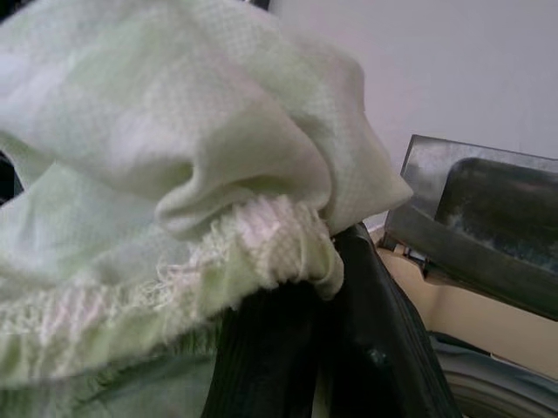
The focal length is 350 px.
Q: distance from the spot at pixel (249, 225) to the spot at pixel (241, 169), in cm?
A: 1.0 cm
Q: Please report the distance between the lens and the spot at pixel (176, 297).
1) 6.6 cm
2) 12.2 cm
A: 1) 6.6 cm
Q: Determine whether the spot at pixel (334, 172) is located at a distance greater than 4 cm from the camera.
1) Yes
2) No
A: 1) Yes
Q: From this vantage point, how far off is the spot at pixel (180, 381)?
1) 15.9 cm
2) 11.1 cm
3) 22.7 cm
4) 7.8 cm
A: 4) 7.8 cm
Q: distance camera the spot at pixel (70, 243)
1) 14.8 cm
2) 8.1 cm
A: 2) 8.1 cm
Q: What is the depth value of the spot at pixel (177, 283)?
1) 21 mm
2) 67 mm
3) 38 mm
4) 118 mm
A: 2) 67 mm
